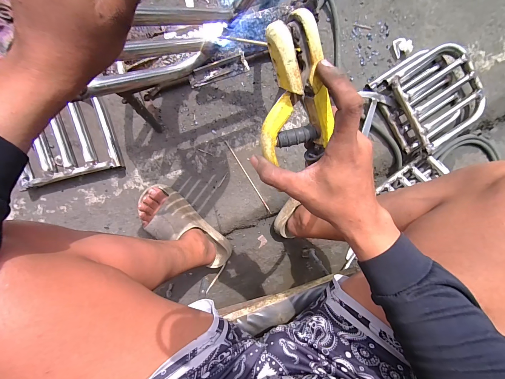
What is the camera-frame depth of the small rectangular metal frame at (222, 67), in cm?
42.0
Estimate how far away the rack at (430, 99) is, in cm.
69.8
